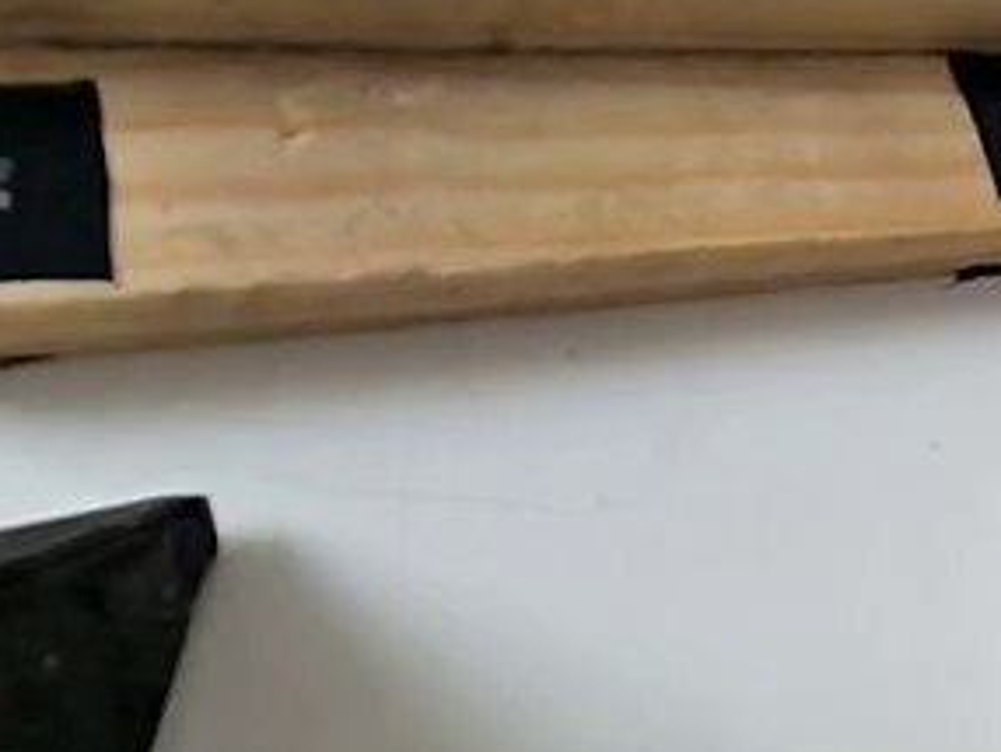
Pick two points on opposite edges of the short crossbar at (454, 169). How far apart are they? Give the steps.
True size ~ 2.6 cm
Edge pixels: (448, 60), (464, 315)
Size in the image = sqrt((464 - 448)**2 + (315 - 60)**2) = 256 px
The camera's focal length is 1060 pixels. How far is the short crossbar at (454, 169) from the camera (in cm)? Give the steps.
Depth = focal length * true size / size in the image = 1060 * 2.6 / 256 = 10.8 cm
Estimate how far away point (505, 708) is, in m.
0.099
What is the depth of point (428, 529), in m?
0.103
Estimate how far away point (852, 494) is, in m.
0.118
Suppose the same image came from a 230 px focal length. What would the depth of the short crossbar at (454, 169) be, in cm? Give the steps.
Depth = focal length * true size / size in the image = 230 * 2.6 / 256 = 2.3 cm
